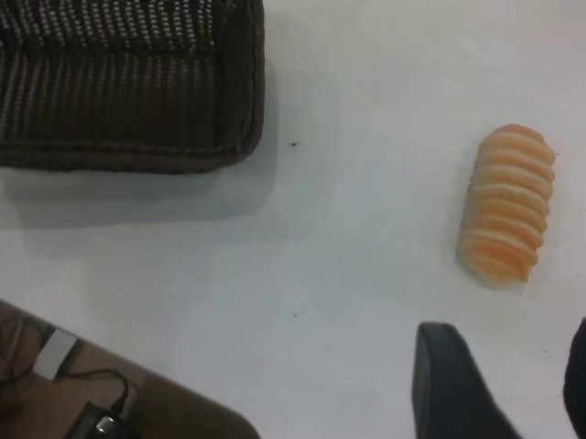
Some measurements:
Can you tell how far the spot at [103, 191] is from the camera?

51.3cm

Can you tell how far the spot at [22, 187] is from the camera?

52.0cm

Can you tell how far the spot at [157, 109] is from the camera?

53.3cm

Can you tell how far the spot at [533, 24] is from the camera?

58.2cm

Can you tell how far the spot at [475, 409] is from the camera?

9.0cm

